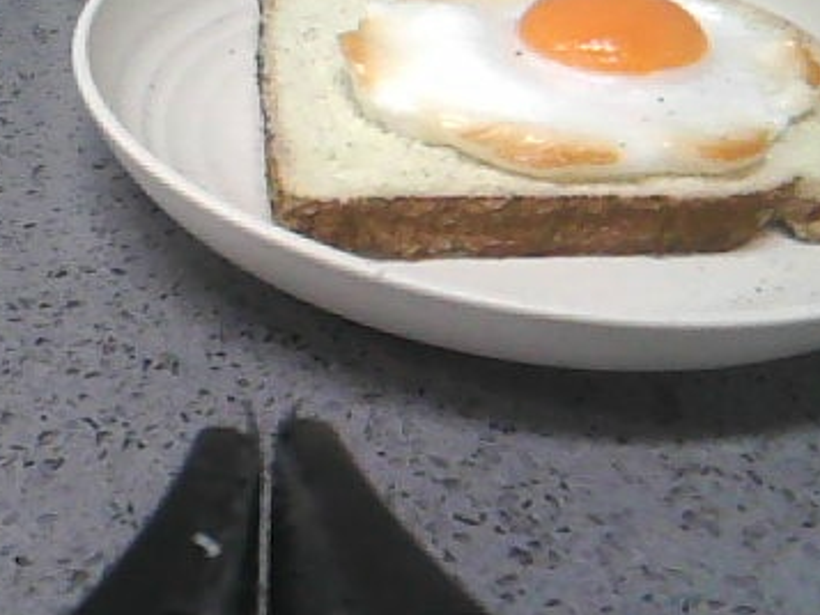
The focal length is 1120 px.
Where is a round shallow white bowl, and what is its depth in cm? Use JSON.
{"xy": [164, 33], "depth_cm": 28.5}
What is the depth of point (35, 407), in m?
0.190
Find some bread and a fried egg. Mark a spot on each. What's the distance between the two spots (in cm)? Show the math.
Bread: at (364, 189), depth ≈ 21.9 cm
Fried egg: at (605, 79), depth ≈ 23.6 cm
Offset across the image ≈ 5.7 cm
Depth offset = 23.6 − 21.9 = 1.7 cm
Distance = √(offset across the image² + depth offset²) = √(5.7² + 1.7²) = 5.9 cm
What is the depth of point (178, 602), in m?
0.083
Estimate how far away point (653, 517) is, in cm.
17.4
